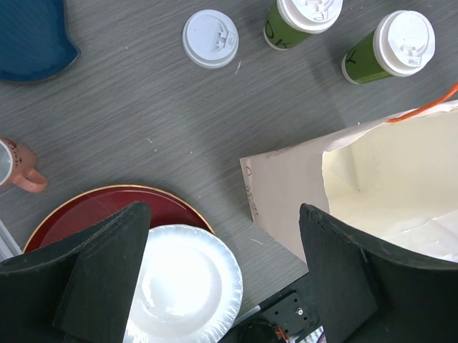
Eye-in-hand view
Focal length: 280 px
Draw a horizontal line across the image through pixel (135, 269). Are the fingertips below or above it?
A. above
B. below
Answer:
A
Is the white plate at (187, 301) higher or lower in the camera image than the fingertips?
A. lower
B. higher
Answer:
A
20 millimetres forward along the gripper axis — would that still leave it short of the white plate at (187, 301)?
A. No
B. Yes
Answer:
B
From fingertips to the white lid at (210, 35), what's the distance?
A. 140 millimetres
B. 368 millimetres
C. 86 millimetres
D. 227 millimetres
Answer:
B
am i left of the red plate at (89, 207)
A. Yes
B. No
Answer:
B
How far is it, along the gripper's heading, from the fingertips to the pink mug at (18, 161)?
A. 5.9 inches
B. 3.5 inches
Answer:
A
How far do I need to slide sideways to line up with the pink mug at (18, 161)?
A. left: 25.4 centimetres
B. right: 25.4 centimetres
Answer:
A
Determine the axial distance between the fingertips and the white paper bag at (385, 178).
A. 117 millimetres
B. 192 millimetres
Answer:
B
